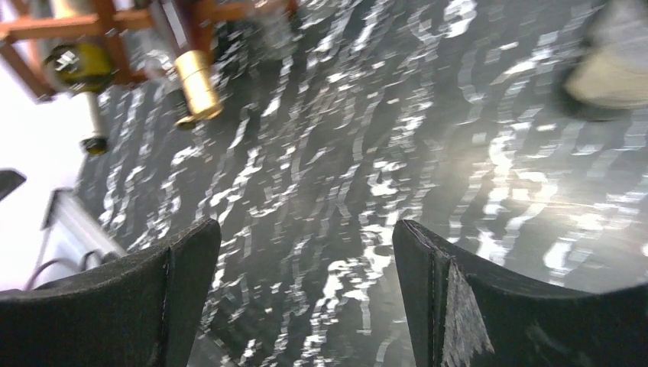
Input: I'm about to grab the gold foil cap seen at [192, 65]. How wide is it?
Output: 1.1 inches
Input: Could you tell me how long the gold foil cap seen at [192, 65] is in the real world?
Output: 2.8 inches
